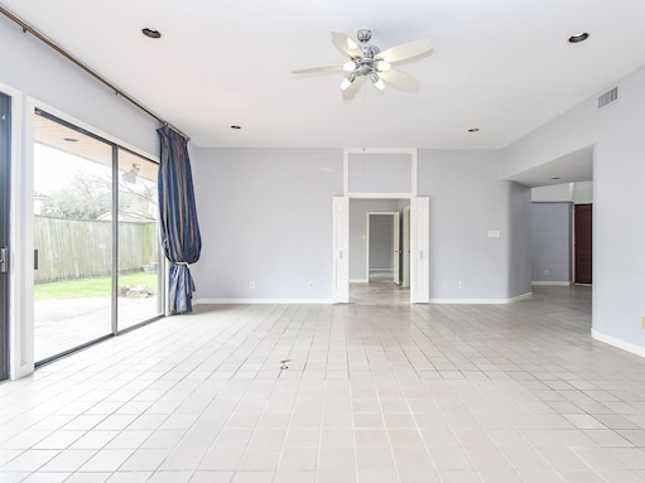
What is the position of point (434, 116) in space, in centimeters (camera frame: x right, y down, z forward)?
(154, -171, 480)

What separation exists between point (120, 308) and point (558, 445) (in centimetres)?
473

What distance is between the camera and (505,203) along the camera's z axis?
6.48m

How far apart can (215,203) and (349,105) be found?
11.0 ft

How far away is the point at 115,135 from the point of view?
4.41 meters

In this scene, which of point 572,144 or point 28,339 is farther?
point 572,144

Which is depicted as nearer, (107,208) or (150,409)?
(150,409)

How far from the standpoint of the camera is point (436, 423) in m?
2.21

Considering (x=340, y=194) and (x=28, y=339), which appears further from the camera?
(x=340, y=194)

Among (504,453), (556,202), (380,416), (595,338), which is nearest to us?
(504,453)

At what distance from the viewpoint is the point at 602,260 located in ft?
12.7

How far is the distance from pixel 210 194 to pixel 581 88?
19.0 ft

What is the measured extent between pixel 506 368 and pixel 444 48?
2.89 meters

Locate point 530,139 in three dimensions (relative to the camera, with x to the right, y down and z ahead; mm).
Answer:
(3293, -1616, 5437)

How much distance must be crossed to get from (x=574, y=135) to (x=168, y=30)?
4.67 meters

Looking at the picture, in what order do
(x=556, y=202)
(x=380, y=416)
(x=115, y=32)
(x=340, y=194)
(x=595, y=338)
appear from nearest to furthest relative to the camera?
(x=380, y=416) → (x=115, y=32) → (x=595, y=338) → (x=340, y=194) → (x=556, y=202)

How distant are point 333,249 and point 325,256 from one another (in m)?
0.21

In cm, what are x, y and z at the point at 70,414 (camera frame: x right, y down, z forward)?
(-162, 111, 252)

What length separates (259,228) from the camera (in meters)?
6.71

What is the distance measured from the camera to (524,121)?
495 cm

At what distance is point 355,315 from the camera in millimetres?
5561

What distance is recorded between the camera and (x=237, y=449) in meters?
2.03

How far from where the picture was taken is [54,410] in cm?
258
